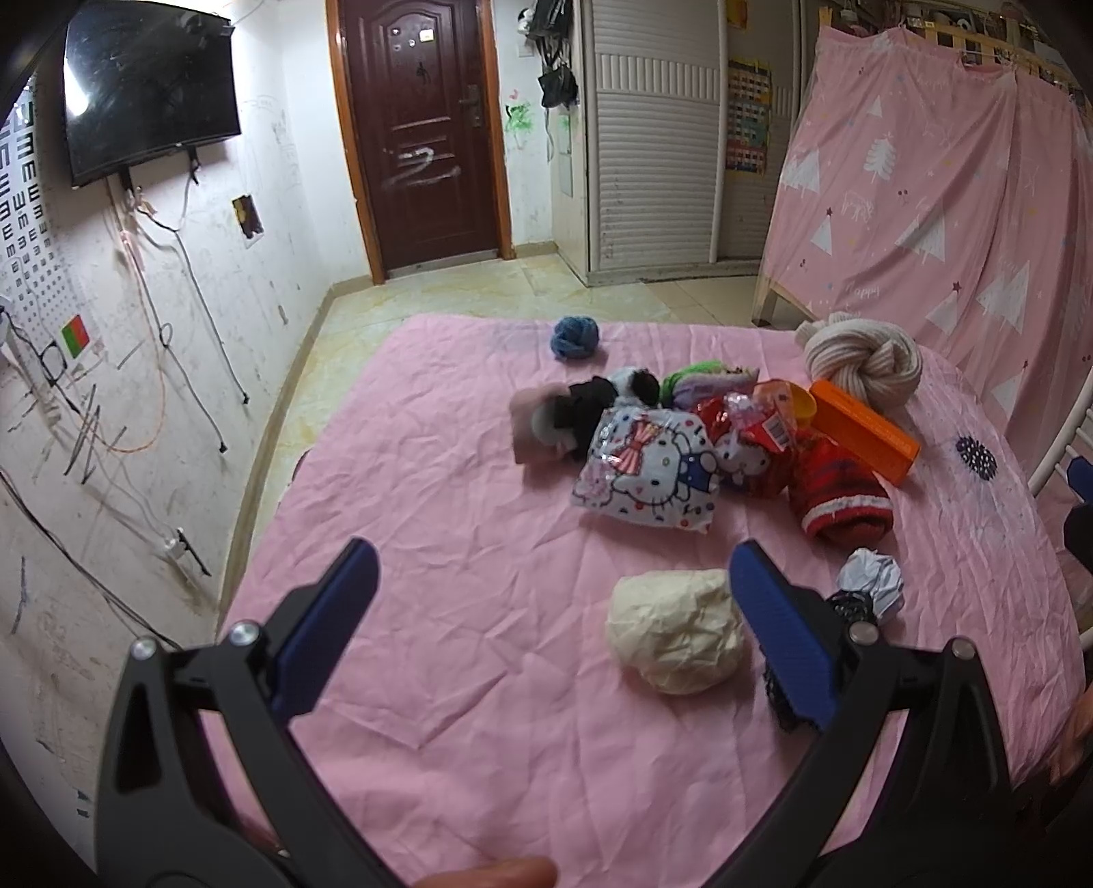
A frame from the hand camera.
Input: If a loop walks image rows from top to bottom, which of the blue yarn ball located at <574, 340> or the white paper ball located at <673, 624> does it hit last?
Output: the white paper ball
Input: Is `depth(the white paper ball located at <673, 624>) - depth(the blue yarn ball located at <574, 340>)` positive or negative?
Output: negative
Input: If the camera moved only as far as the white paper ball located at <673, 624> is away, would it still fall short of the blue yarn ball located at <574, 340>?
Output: yes
